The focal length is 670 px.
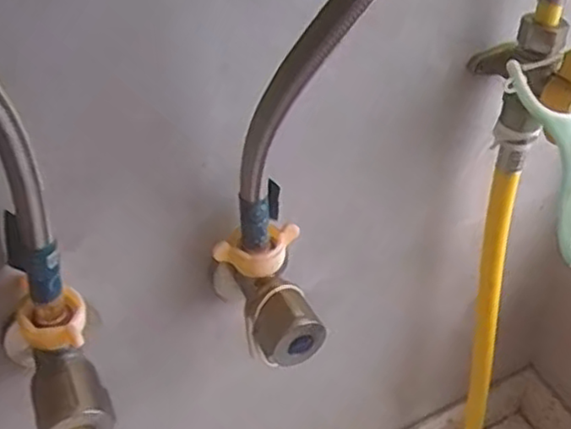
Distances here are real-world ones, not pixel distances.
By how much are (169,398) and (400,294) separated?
0.579 feet

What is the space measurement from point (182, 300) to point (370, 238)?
124mm

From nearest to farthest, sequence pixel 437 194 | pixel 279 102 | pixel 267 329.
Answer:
pixel 279 102
pixel 267 329
pixel 437 194

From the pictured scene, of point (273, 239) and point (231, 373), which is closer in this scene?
point (273, 239)

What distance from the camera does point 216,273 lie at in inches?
15.35

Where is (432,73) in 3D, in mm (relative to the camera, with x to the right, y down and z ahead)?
(83, -80, 374)

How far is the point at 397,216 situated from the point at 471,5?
13.8cm

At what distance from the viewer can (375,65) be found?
352mm

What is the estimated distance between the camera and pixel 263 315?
0.36 meters

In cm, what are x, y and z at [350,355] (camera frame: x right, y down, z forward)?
(4.9, 10.8, 50.7)

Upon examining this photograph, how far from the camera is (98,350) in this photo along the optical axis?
390mm

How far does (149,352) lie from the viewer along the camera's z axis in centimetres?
41.4

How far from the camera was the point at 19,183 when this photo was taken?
27.0 centimetres

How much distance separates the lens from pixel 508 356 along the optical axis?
2.149 feet

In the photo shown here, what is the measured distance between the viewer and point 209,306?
0.41m

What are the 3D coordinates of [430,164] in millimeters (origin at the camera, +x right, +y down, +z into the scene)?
(91, -31, 414)

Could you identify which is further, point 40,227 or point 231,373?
point 231,373

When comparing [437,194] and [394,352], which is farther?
[394,352]

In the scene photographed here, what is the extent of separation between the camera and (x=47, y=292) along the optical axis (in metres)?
0.31

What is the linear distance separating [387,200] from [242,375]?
163 mm

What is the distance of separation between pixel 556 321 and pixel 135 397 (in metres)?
0.39

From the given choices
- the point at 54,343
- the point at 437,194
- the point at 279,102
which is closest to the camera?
the point at 279,102

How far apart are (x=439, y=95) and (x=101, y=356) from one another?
0.25 meters
